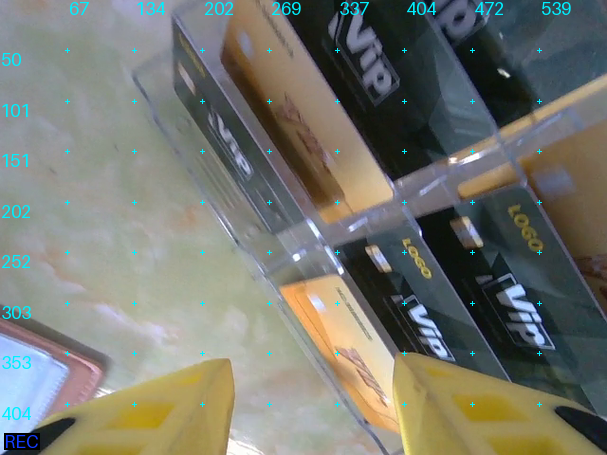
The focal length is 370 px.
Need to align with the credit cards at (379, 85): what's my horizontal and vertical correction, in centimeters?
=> 2.2 cm to the right / 6.4 cm up.
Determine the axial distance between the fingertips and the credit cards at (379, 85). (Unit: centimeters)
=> About 5.7 cm.
